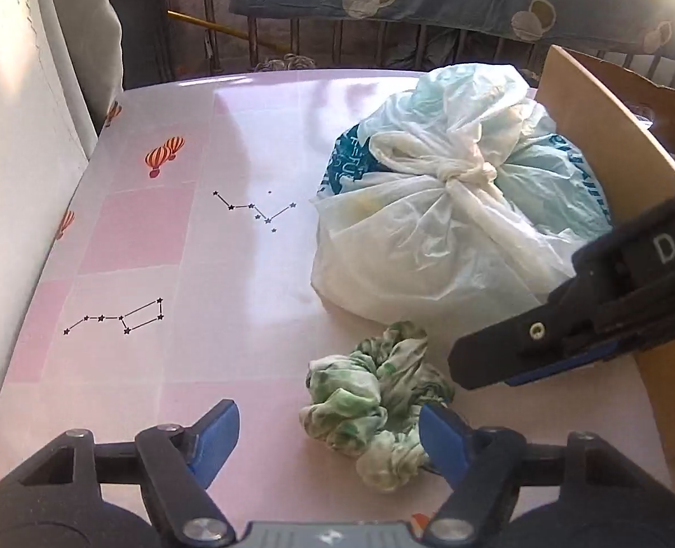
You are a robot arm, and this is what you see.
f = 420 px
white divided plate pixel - White divided plate not visible
